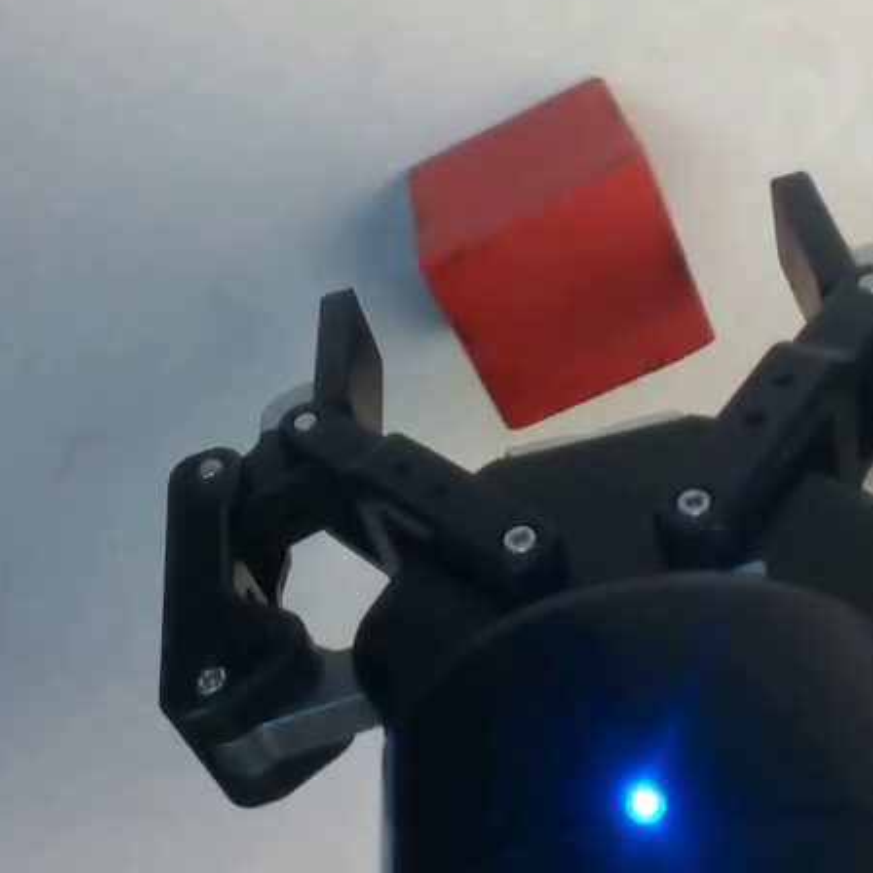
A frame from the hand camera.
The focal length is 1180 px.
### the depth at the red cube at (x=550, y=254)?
Around 23.3 cm

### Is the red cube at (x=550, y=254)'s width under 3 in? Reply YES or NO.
YES

